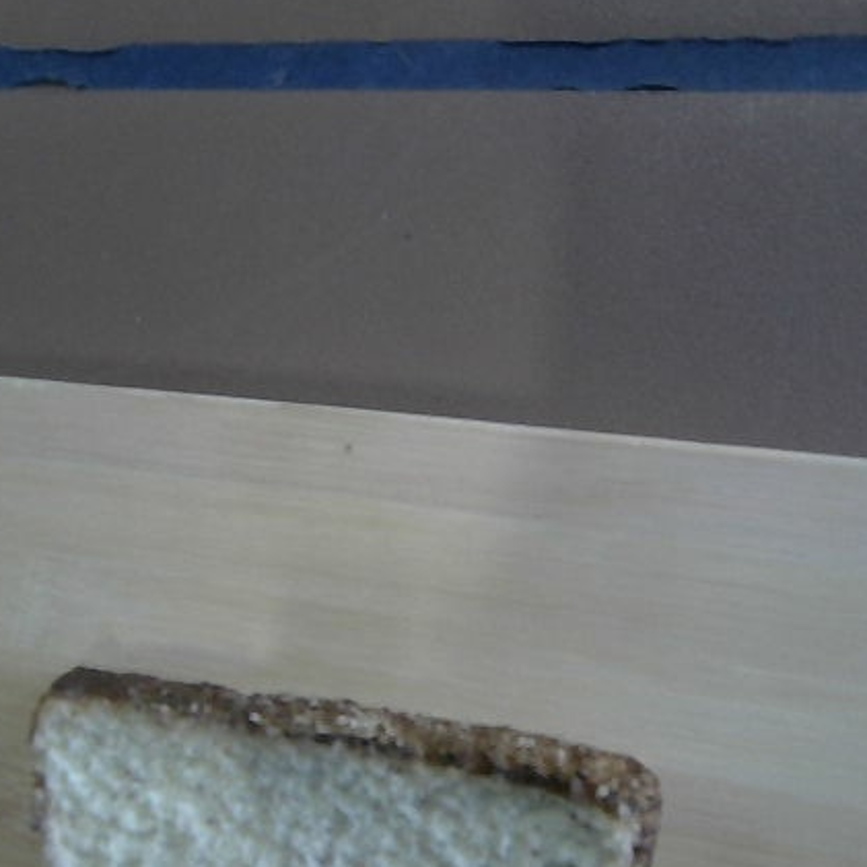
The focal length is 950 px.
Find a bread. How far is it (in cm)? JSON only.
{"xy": [231, 833], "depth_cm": 15.5}
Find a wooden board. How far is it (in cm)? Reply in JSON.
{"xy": [859, 657], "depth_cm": 15.2}
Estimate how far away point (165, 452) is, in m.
0.19
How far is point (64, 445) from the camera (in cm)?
19.3
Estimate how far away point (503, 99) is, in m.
0.19
